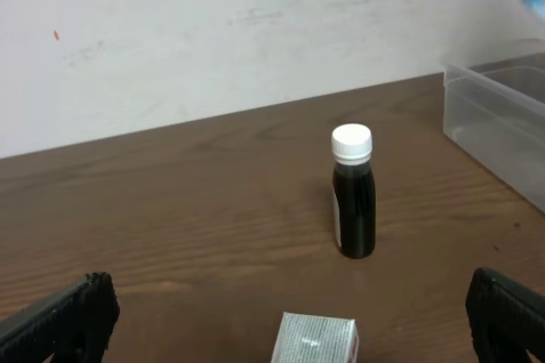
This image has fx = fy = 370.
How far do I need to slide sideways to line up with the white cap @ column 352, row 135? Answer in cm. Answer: 5.2 centimeters to the right
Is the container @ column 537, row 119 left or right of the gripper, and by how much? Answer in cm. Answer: 21.6 centimeters to the right
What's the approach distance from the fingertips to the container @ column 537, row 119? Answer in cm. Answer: 22.5 centimeters
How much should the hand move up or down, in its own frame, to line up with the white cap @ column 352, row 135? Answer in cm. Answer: 3.4 centimeters down
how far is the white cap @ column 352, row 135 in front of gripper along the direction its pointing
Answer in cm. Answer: 18.6 centimeters
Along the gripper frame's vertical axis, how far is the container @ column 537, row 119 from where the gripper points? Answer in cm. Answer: 3.5 centimeters down
